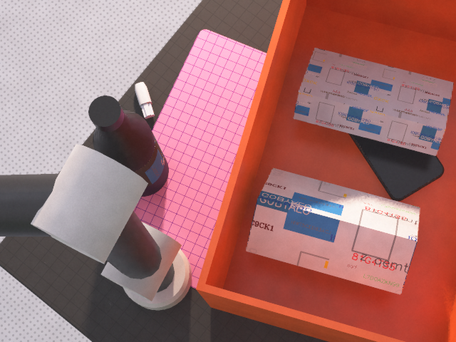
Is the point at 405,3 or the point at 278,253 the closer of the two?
the point at 278,253

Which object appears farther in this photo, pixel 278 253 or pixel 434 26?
pixel 434 26

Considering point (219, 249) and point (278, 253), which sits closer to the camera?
point (219, 249)

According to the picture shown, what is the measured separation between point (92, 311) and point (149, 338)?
0.072 metres

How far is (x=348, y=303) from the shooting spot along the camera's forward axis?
104.1 centimetres

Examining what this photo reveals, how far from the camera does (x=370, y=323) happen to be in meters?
1.034

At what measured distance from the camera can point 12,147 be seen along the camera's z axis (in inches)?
81.54

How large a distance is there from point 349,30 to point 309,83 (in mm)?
120

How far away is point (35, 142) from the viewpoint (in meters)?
2.071

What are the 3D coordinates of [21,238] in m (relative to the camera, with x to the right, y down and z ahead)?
(-0.235, 0.077, 1.085)

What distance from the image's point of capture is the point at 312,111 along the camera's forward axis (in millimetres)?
1034

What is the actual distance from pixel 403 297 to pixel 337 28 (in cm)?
32.2

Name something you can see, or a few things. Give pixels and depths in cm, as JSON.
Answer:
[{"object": "box", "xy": [335, 230], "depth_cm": 96.0}, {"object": "bottle", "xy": [128, 142], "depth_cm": 92.4}]

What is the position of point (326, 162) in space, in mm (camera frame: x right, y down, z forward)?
(112, -10, 1080)

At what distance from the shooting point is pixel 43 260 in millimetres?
1077

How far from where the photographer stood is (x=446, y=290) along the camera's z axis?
1.037m

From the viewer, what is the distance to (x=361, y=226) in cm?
95.3

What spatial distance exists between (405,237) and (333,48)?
27.2 centimetres
